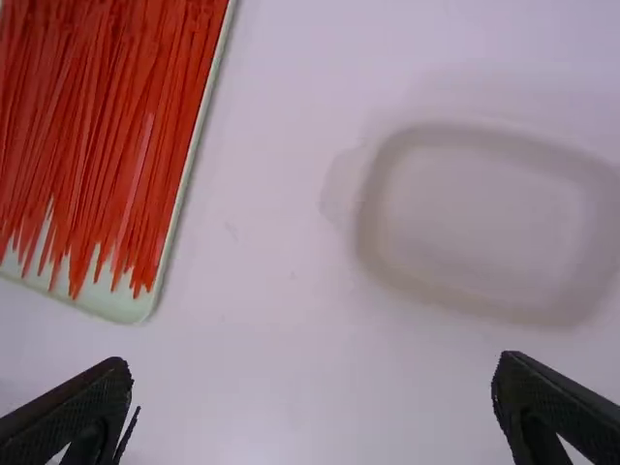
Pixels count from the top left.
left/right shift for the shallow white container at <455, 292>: right by 5 inches
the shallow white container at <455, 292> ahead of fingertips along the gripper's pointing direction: 7 inches
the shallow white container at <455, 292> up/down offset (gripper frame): down by 4 inches
